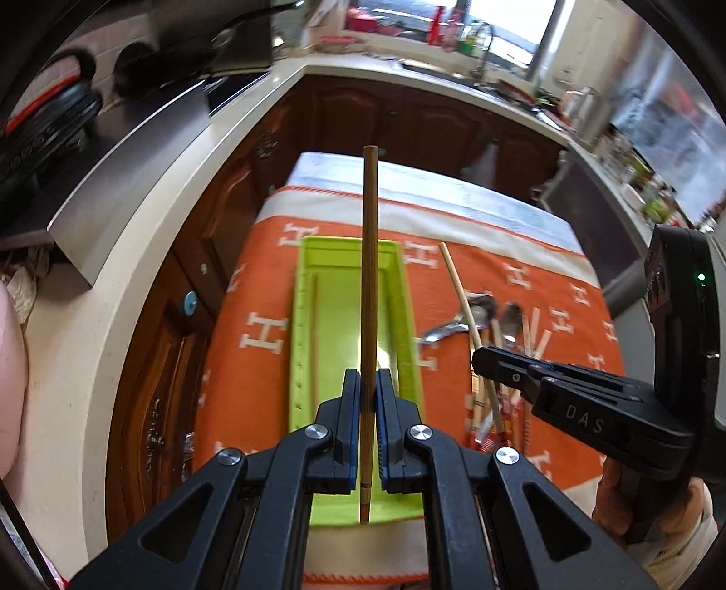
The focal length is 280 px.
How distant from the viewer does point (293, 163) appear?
2.857ft

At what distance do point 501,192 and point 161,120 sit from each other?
1.264m

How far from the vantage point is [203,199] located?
0.356 m

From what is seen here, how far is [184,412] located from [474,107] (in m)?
1.200

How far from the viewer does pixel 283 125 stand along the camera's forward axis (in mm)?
679

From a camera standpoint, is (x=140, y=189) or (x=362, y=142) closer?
(x=140, y=189)

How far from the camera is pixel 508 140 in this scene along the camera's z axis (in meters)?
0.854

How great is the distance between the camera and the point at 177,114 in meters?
0.257

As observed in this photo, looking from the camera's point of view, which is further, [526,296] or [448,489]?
[526,296]

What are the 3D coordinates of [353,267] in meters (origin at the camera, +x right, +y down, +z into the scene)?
(-0.010, -0.051, 0.357)

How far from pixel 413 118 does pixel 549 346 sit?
0.902m

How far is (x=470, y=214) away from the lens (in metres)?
0.470

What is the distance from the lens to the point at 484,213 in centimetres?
48.3

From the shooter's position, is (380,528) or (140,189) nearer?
(380,528)

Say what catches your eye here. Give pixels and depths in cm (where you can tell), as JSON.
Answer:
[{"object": "brown chopstick", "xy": [370, 271]}, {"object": "green tray", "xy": [399, 290], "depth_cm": 31.1}, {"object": "wooden cabinets", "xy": [408, 118], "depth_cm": 83.9}]

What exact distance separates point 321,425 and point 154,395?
33.5 cm

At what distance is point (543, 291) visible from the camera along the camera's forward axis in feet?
1.315

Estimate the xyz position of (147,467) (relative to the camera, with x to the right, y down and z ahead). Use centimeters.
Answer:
(-27.3, 20.5, 23.2)
